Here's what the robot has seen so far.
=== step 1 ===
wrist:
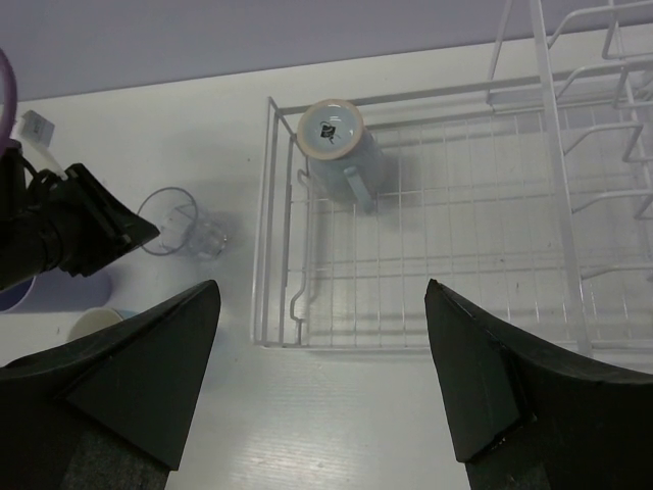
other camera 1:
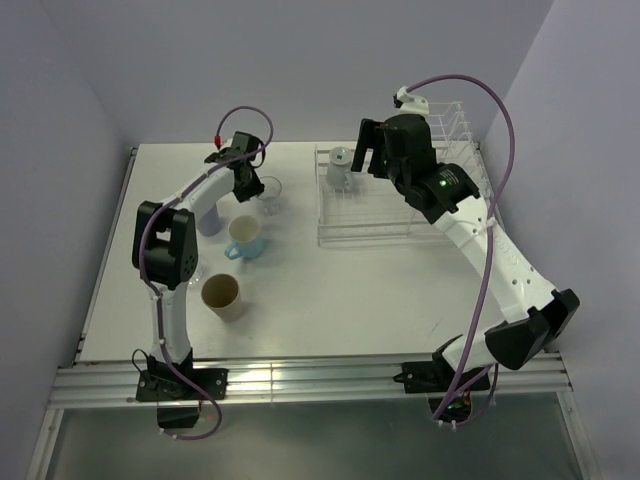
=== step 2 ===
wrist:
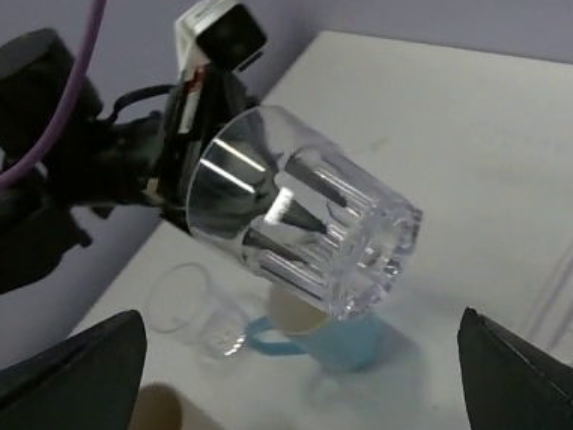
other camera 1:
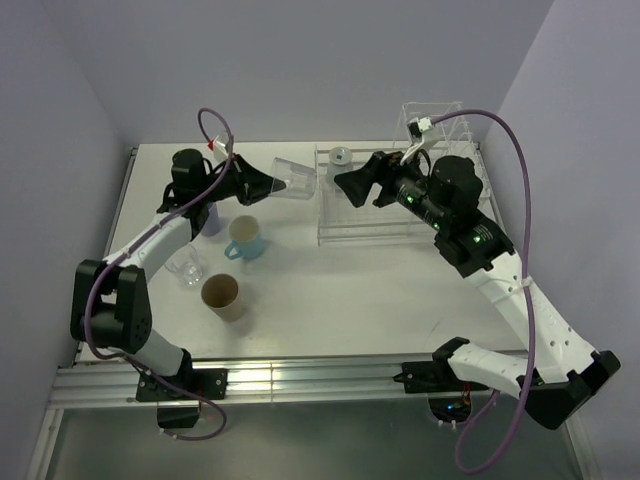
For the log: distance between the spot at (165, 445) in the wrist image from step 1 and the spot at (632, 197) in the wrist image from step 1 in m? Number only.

0.520

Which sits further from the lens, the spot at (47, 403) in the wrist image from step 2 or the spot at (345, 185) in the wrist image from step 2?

spot at (345, 185) in the wrist image from step 2

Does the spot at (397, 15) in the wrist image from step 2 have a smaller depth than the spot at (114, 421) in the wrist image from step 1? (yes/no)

no

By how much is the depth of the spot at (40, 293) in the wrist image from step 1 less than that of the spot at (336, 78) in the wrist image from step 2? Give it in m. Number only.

0.420

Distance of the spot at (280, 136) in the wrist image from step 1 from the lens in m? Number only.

0.565

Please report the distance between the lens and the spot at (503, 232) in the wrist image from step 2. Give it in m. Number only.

0.583

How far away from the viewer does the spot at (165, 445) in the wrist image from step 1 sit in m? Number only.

0.106

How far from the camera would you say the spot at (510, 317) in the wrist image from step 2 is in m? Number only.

0.526

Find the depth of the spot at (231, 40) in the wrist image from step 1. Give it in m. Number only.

0.544

